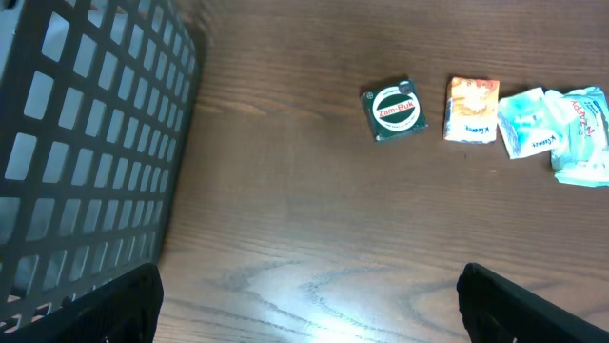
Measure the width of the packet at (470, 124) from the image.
~5.7 cm
